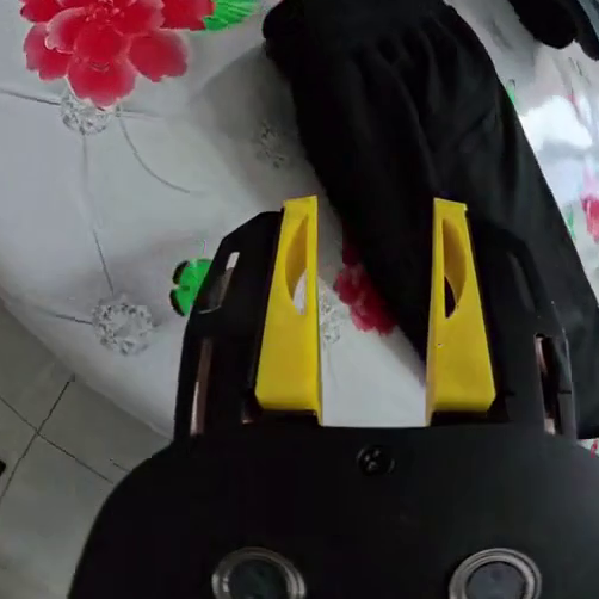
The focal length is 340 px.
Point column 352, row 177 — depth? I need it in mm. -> 219mm
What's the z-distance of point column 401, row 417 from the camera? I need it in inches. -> 12.4in
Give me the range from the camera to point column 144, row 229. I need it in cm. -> 19.9cm
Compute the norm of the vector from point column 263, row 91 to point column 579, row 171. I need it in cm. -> 63.6cm
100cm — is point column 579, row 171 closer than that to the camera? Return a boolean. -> true
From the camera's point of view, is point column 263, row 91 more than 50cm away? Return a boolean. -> false
